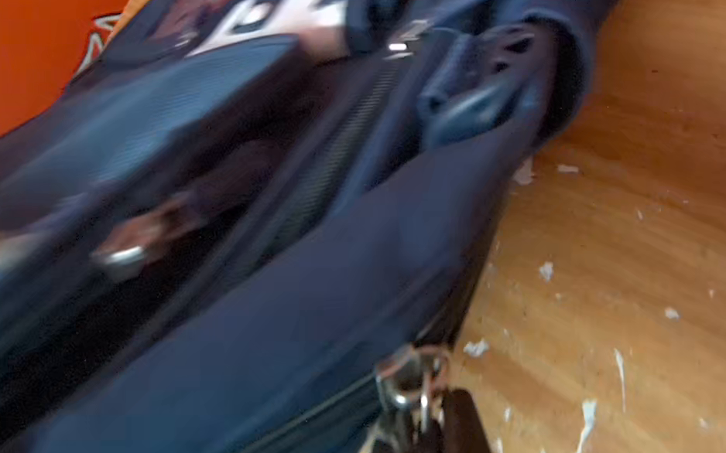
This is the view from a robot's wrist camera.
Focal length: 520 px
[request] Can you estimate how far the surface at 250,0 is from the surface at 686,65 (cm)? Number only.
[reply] 22.2
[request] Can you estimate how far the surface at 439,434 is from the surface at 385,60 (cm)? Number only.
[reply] 13.0
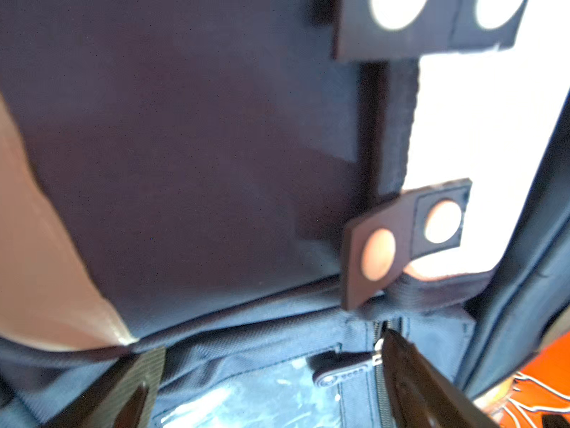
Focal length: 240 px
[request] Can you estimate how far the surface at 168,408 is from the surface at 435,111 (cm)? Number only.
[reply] 14.7
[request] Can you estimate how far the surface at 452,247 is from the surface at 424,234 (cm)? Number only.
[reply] 1.8
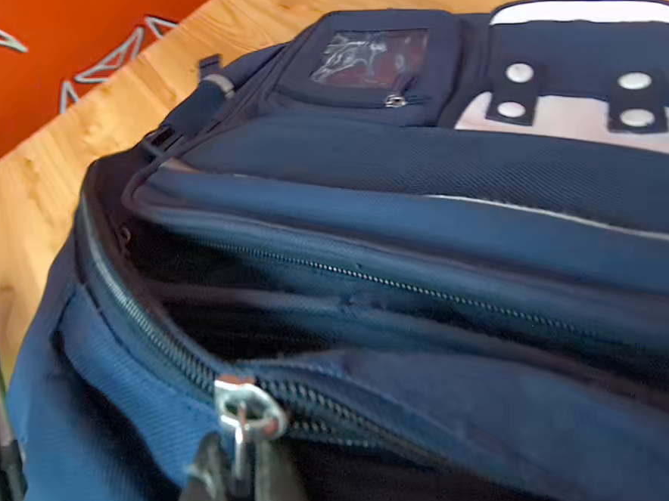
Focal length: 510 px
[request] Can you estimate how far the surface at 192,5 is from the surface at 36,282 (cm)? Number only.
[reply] 41.5
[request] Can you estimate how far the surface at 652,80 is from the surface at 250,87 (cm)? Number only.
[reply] 24.0
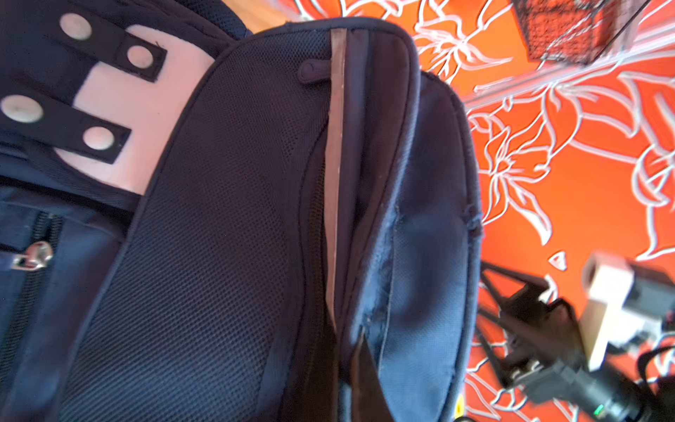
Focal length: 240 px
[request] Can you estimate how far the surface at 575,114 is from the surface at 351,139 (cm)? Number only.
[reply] 76.2
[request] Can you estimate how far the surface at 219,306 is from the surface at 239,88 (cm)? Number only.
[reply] 10.4
